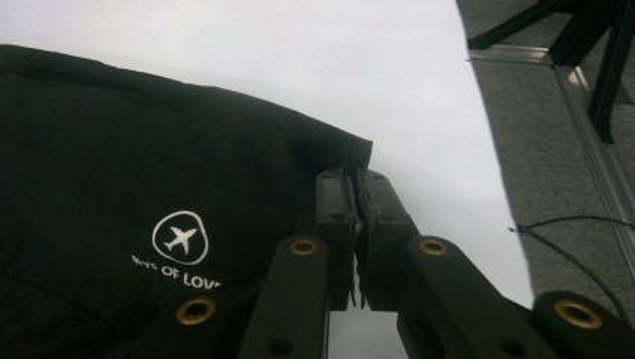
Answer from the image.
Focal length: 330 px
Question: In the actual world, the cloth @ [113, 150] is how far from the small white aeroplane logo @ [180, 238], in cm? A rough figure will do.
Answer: Roughly 7cm in a straight line.

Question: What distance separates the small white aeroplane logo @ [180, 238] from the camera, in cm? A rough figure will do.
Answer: Close to 14cm.

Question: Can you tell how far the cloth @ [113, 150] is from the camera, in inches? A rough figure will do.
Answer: I'd estimate 7in.

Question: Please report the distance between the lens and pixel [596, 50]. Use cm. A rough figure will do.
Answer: I'd estimate 110cm.

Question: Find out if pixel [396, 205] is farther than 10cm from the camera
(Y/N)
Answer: N

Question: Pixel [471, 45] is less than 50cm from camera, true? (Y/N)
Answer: N

